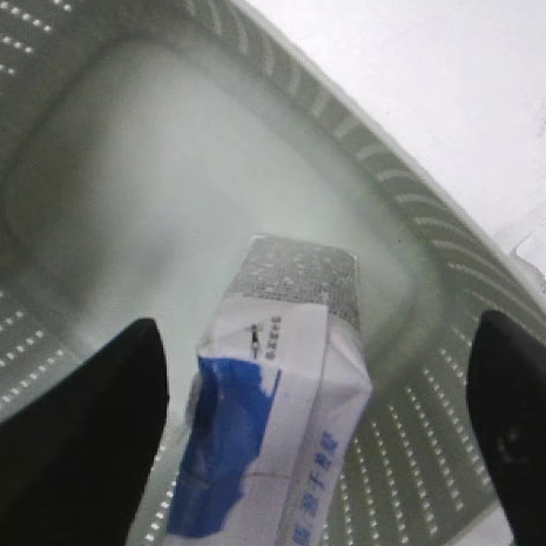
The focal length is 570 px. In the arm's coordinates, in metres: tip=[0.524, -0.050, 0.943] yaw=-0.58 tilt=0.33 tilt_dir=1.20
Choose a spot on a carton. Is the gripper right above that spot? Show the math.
Carton: pixel (281, 427)
Where the gripper would land: (319, 363)
Error right in the picture ≈ -0.008 m
Error up in the picture ≈ -0.012 m
Picture right, in the arm's axes = (cos(yaw), sin(yaw)) = (cos(-0.58), sin(-0.58)) = (0.836, -0.548)
Picture up, in the arm's axes = (-sin(yaw), cos(yaw)) = (0.548, 0.836)
Move = error right · picture right + error up · picture up = -0.008 · (0.836, -0.548) + (-0.012) · (0.548, 0.836) = (-0.013, -0.006) m
Target = tip + move = (0.524, -0.050) + (-0.013, -0.006) = (0.511, -0.056) m
Length of the move = √((-0.013)² + (-0.006)²) = 0.014 m
Lined up (within 0.02 m)? 0.014 < 0.02, so yes
